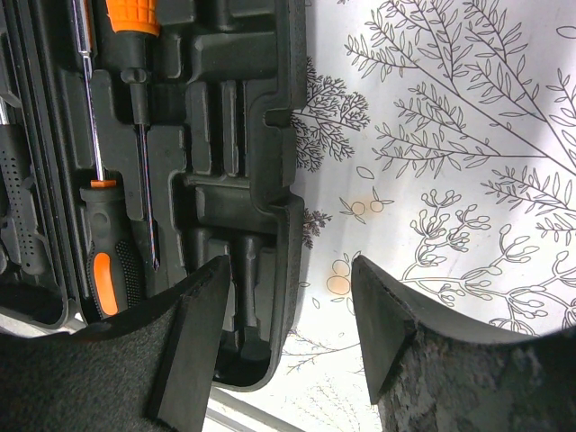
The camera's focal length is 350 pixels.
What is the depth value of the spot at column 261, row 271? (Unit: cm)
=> I'd say 17.0 centimeters.
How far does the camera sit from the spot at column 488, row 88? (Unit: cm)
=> Roughly 13.7 centimeters.
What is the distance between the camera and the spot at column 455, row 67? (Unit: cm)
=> The camera is 14.0 centimeters from the spot at column 455, row 67.
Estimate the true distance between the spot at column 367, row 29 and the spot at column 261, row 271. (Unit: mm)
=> Looks like 117 millimeters.
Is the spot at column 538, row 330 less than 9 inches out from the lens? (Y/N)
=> Y
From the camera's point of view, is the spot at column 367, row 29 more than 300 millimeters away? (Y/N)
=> N
